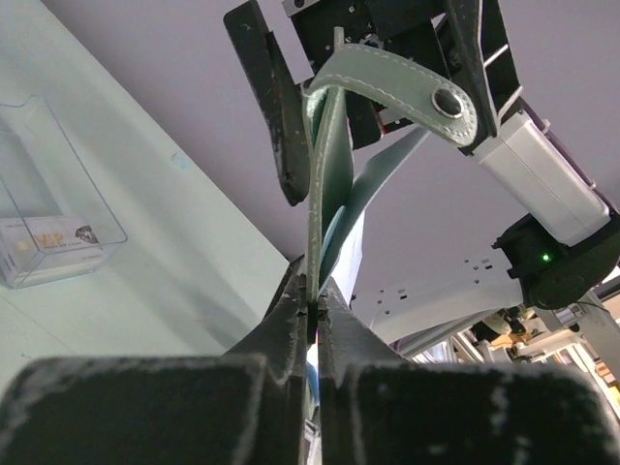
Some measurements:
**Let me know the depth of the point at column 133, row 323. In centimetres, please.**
45.8cm

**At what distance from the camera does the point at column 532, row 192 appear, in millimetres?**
385mm

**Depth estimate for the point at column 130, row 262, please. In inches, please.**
19.9in

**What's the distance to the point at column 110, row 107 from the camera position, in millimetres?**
662mm

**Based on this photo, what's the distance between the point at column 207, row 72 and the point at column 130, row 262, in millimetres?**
394mm

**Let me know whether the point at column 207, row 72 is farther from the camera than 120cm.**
no

